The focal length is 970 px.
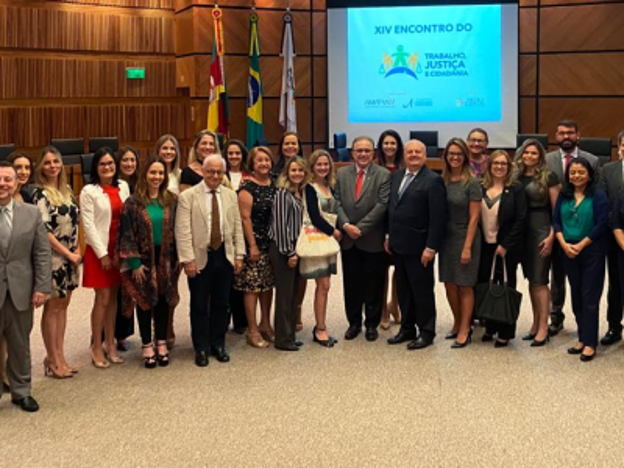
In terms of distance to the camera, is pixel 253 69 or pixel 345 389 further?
pixel 253 69

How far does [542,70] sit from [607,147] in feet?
9.09

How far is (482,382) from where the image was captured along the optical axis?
230 inches

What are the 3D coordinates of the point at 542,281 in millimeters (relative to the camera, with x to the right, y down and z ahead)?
(1581, 327, 6591)

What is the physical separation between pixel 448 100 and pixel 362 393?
29.3 ft

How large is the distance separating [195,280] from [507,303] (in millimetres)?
2071

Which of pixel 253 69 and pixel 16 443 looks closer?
pixel 16 443

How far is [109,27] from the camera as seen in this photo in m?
14.8

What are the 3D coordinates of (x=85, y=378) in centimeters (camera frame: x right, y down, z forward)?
(-142, 90, 615)

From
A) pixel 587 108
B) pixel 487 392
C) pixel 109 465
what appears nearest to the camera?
pixel 109 465

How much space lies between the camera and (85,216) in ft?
20.1

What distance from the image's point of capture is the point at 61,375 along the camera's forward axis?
6139 mm

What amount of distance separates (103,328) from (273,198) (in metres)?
1.48

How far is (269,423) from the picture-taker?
5.16m

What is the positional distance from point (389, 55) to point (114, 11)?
4266mm

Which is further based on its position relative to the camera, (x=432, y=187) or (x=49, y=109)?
(x=49, y=109)

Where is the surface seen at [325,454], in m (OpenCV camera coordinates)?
(0.06, 1.06, 4.66)

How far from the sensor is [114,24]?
48.7 feet

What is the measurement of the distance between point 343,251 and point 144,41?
9105mm

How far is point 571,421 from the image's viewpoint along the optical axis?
200 inches

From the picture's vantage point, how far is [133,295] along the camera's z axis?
614cm

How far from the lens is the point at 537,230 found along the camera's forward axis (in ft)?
21.6

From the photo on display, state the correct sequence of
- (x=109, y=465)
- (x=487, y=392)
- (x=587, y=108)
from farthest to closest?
1. (x=587, y=108)
2. (x=487, y=392)
3. (x=109, y=465)
